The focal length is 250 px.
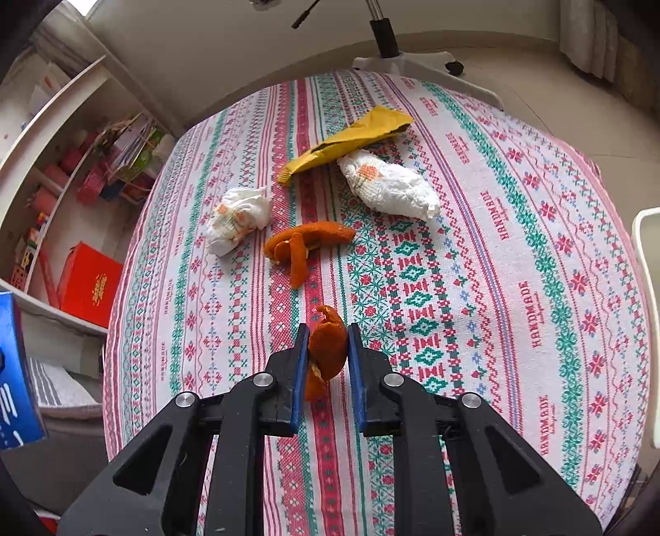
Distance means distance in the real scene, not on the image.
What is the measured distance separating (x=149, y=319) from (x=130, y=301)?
75 mm

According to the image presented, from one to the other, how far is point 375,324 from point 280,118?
28.5cm

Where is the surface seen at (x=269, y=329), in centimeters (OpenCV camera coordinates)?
(-4.4, 4.3, 17.8)

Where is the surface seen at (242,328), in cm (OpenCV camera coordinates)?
(-6.8, 4.6, 18.6)

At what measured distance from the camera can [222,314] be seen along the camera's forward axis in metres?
0.197

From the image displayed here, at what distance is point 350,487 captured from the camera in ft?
0.376

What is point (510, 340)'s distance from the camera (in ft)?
0.386

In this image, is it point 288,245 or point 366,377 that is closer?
point 366,377

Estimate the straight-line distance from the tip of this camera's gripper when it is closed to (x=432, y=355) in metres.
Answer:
0.060

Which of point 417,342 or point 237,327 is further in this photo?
point 237,327

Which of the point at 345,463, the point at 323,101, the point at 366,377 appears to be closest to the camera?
the point at 366,377

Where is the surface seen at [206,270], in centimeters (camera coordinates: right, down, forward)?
(-11.7, 0.0, 22.1)

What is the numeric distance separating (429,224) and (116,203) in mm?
1537

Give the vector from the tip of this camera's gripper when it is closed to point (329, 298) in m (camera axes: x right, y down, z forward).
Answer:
(-0.002, -0.017, 0.042)

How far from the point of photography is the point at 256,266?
0.206m

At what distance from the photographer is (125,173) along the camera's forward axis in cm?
80.1

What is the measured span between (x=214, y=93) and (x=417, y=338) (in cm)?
130.7

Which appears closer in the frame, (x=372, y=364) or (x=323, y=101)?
(x=372, y=364)

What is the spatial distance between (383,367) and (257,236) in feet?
0.555

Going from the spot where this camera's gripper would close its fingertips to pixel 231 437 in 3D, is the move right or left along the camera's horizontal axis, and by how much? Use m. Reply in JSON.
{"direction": "left", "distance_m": 0.027}

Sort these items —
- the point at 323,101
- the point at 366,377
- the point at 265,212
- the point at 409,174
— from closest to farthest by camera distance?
1. the point at 366,377
2. the point at 409,174
3. the point at 265,212
4. the point at 323,101

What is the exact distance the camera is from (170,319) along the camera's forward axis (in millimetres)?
224

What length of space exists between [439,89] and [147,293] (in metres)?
0.433

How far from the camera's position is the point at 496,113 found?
197mm

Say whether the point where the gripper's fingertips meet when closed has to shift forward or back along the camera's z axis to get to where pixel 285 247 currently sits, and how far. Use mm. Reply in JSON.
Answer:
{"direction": "forward", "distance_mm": 48}

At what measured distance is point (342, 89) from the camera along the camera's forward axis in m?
0.272

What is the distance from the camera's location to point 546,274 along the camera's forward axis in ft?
0.395
